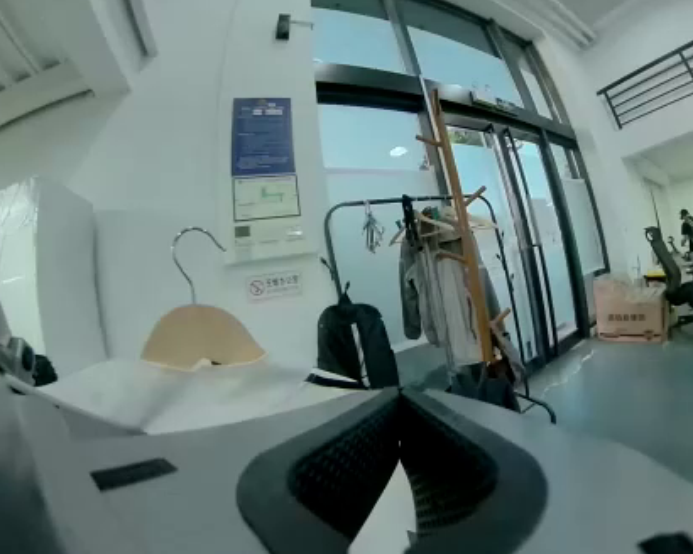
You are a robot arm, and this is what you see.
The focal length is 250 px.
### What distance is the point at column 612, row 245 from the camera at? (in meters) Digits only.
2.18

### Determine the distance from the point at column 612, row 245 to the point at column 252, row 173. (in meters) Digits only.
3.99

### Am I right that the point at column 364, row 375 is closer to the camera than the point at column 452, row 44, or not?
yes

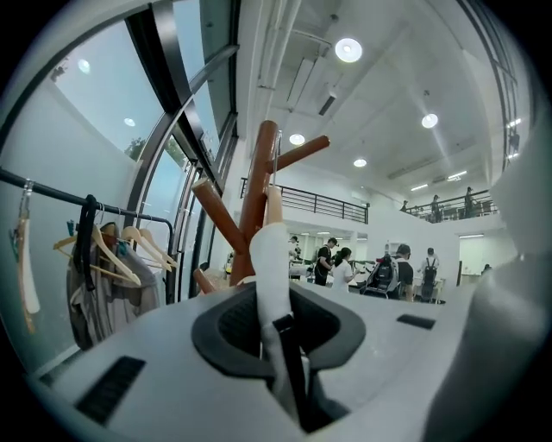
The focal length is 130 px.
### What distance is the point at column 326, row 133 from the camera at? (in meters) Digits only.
4.05

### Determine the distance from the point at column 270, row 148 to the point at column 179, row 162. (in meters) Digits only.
1.59

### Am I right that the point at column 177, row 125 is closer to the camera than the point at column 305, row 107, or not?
yes

